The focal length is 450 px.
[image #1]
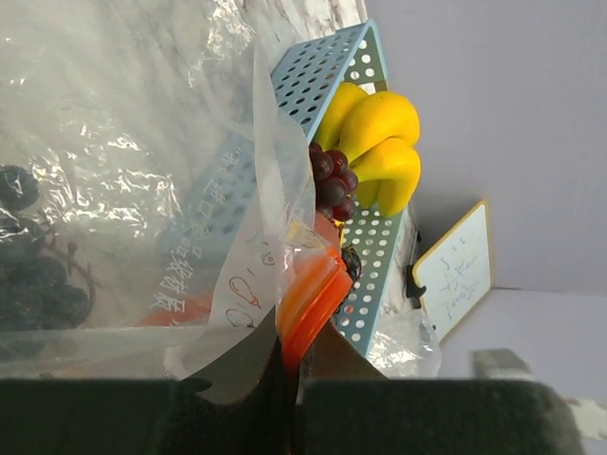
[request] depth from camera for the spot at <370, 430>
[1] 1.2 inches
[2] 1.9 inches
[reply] [1]
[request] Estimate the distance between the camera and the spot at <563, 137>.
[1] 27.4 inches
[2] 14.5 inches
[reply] [1]
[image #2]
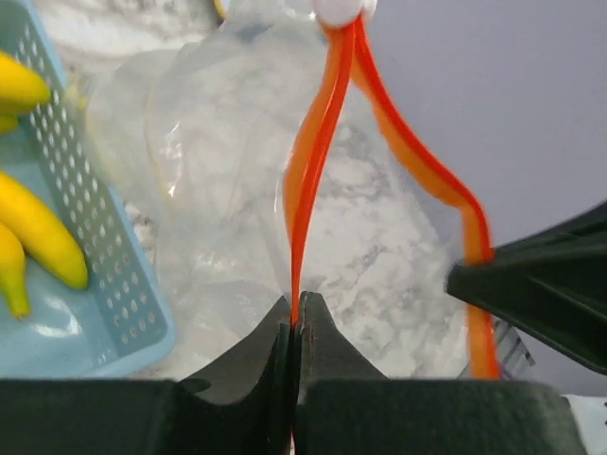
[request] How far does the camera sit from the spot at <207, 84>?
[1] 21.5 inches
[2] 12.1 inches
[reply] [1]
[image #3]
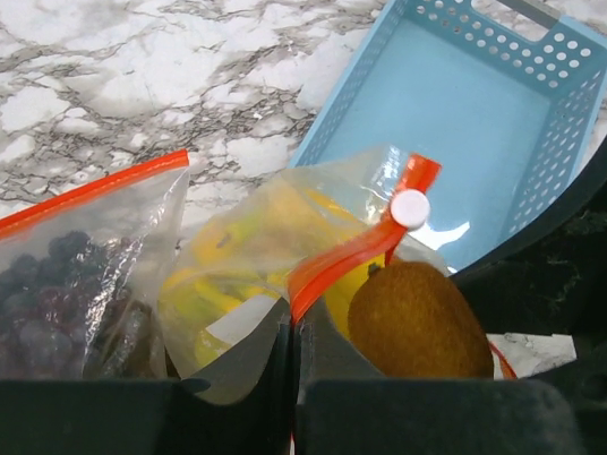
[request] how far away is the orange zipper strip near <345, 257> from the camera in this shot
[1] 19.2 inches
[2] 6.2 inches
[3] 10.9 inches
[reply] [2]
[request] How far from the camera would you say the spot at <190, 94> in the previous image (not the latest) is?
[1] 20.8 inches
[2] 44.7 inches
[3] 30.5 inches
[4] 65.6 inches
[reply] [1]
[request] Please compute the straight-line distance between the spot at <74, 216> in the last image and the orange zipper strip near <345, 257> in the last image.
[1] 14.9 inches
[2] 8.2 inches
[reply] [2]
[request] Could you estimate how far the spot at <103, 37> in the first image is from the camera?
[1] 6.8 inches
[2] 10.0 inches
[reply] [2]
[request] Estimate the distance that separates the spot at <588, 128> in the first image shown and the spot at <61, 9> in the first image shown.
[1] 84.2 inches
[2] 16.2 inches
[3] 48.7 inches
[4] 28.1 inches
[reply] [4]
